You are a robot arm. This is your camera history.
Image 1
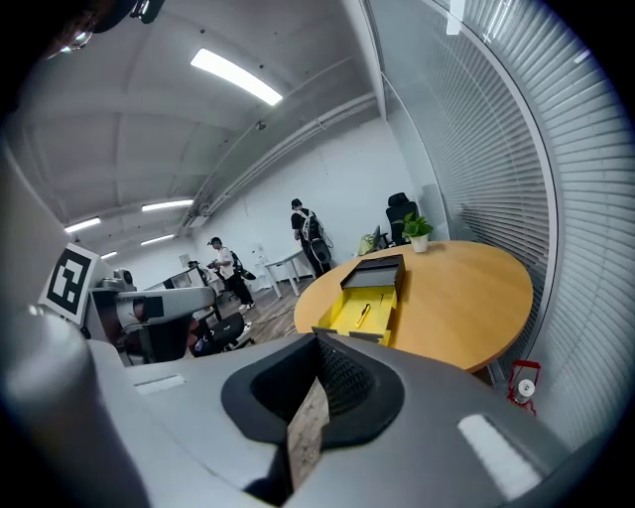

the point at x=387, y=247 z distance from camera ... 215 centimeters
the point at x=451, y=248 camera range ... 64 centimeters
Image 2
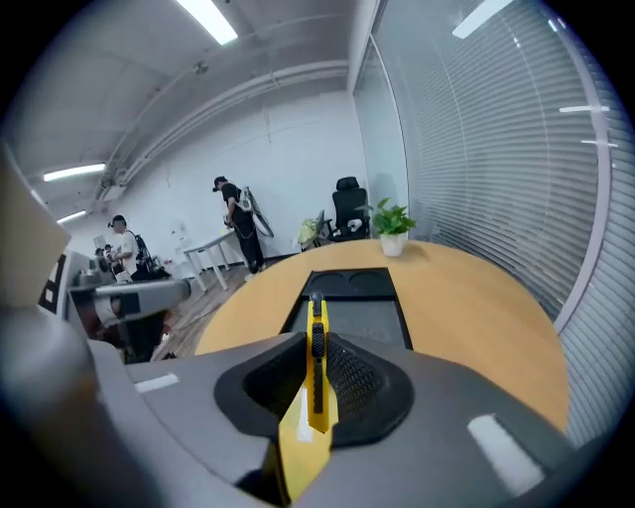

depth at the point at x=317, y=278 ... 37 centimeters
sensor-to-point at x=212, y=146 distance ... 198 centimeters
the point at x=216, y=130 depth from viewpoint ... 187 centimeters
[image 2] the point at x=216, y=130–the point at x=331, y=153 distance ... 209 centimeters
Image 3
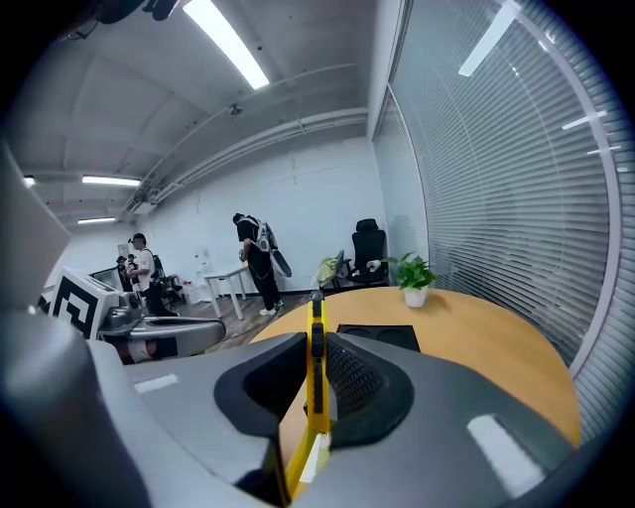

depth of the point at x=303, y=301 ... 248 centimeters
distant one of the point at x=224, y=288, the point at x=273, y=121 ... The point at x=224, y=288
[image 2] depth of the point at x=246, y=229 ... 198 centimeters
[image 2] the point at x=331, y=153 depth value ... 200 centimeters
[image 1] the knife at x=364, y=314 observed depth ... 43 centimeters
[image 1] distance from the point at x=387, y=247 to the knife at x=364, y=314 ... 198 centimeters
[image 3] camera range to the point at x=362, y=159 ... 216 centimeters
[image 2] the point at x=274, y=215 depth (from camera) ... 245 centimeters
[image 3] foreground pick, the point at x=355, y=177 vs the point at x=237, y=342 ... The point at x=237, y=342
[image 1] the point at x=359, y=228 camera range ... 274 centimeters
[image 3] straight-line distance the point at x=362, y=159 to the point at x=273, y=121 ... 173 centimeters
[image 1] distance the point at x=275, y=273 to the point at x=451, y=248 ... 392 centimeters
